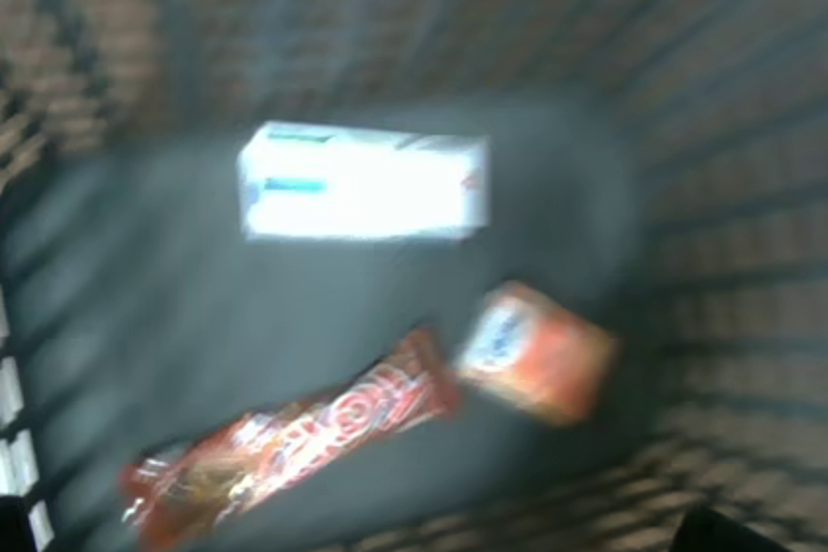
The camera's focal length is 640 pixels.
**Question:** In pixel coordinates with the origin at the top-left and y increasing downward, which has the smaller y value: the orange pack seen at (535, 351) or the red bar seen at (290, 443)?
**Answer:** the orange pack

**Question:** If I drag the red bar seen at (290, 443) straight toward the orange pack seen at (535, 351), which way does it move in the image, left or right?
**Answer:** right

